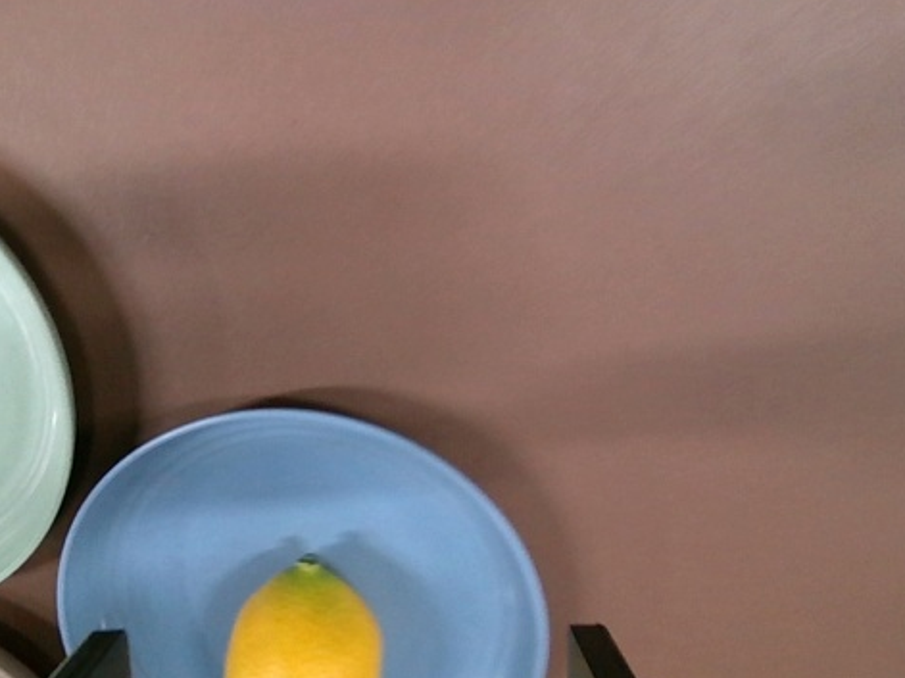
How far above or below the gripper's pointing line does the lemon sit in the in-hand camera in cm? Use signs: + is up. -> -6.1
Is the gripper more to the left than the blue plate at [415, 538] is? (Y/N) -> Y.
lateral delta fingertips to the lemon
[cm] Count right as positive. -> -2.3
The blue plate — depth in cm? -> 29.8
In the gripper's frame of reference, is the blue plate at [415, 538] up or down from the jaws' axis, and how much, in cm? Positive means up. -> -2.5
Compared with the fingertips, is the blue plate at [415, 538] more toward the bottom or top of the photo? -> Top.
